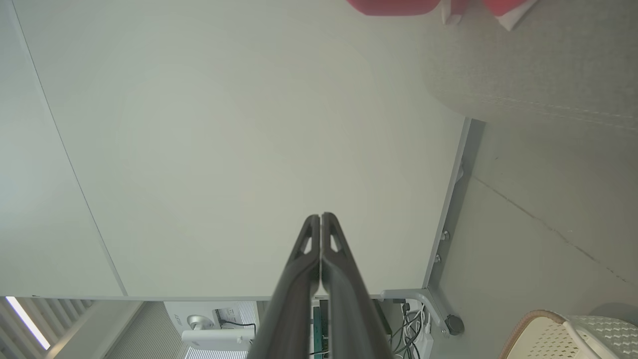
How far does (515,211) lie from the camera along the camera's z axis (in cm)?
56.5

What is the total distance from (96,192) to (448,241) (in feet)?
3.65

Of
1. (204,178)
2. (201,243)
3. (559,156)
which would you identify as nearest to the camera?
(559,156)

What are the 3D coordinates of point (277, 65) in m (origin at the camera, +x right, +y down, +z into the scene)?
(-0.095, -0.281, 0.605)

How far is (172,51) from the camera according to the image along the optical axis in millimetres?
575

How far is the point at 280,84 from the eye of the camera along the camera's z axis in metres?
0.62

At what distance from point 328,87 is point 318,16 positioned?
0.16 m

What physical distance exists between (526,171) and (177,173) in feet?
2.85

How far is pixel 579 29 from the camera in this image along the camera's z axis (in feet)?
0.49

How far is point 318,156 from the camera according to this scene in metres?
0.70

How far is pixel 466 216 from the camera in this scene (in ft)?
2.47

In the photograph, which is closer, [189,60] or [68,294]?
[189,60]

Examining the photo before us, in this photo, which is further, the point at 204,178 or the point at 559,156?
the point at 204,178

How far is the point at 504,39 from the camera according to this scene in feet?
0.67

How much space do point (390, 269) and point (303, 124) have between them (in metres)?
0.58

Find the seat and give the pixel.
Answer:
[548,65]

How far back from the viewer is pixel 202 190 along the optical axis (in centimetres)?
71.3

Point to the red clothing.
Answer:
(394, 6)

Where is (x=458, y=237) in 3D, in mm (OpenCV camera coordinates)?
(461, 186, 796)
